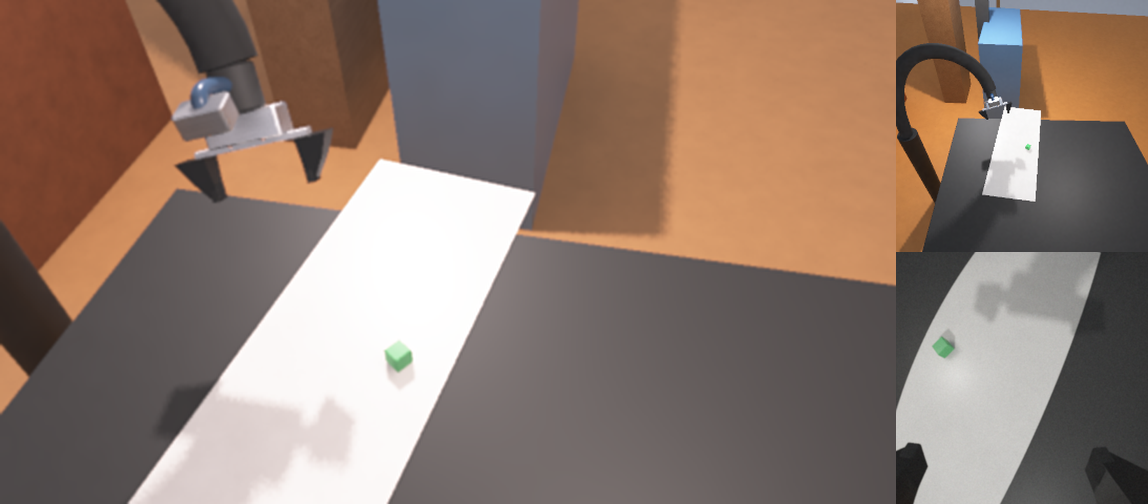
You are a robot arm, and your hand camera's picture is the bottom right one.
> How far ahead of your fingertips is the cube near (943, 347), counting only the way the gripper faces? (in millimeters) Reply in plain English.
Approx. 170mm.
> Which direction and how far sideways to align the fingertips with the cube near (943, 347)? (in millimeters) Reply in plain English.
89mm left, roughly.
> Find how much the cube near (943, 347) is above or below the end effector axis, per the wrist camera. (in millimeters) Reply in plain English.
Approximately 31mm up.
